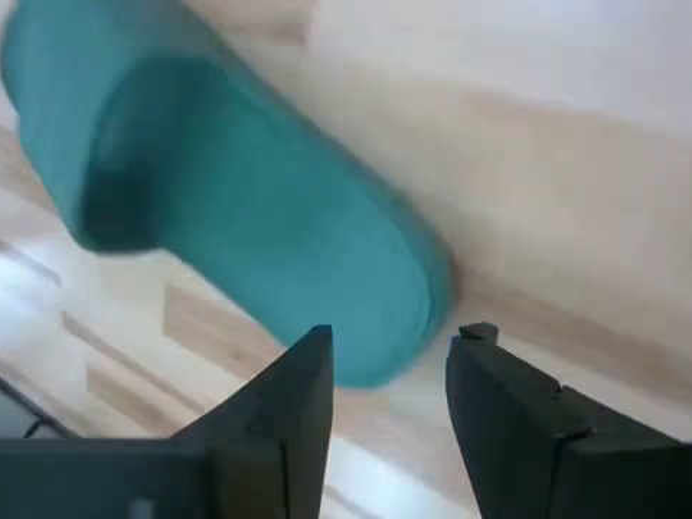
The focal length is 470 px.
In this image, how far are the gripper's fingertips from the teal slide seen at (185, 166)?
14.0 centimetres
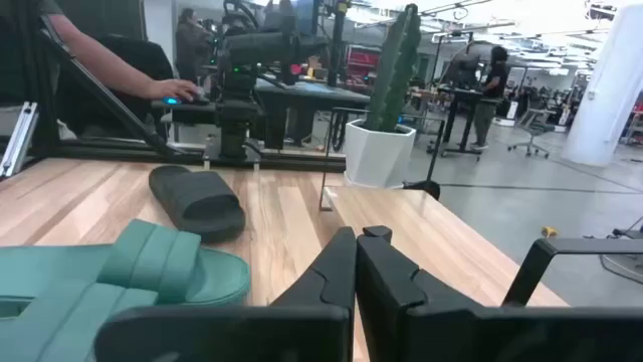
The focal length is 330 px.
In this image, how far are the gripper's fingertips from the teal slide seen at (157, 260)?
25.9 centimetres
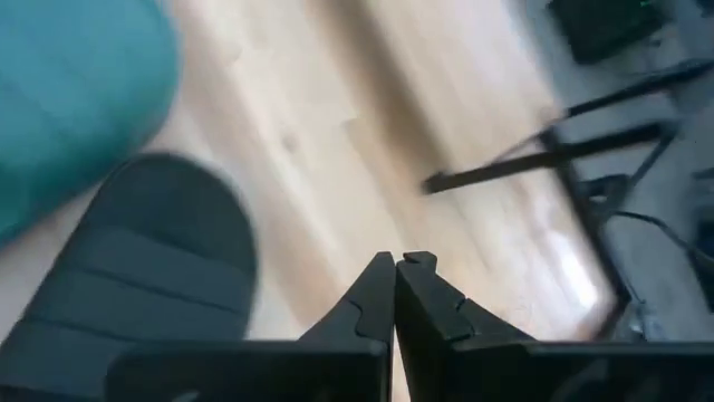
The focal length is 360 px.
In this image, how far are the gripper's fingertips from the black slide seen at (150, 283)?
12.6 centimetres
